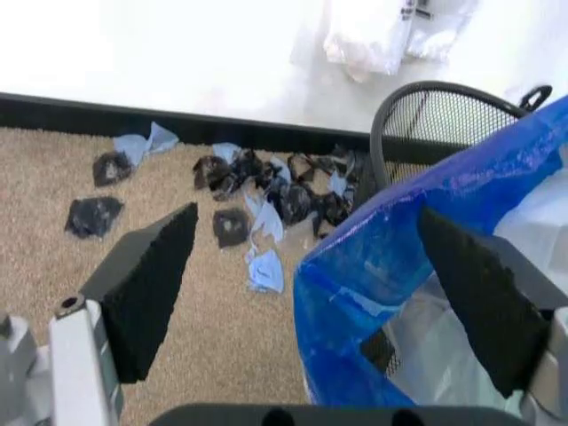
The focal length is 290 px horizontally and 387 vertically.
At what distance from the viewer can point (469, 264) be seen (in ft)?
0.309

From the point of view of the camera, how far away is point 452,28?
473 millimetres

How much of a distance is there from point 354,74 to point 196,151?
306mm

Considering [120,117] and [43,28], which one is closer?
[43,28]

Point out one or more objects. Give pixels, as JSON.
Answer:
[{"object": "round black mesh trash bin", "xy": [443, 120]}]

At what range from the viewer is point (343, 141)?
60.2 centimetres

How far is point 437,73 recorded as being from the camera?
1.782ft

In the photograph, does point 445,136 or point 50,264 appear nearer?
point 445,136

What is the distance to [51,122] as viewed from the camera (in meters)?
0.495

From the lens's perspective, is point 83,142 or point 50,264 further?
point 83,142

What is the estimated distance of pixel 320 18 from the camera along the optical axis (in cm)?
45.6

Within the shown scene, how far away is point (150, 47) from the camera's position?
0.451 m

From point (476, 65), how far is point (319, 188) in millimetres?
347

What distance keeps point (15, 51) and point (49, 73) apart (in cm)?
4.1

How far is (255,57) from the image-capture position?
18.97 inches

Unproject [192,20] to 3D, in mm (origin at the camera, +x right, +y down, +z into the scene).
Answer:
(-138, -223, 435)

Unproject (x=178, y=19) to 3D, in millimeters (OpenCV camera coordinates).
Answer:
(-157, -223, 432)

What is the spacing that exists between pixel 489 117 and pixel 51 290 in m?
0.544
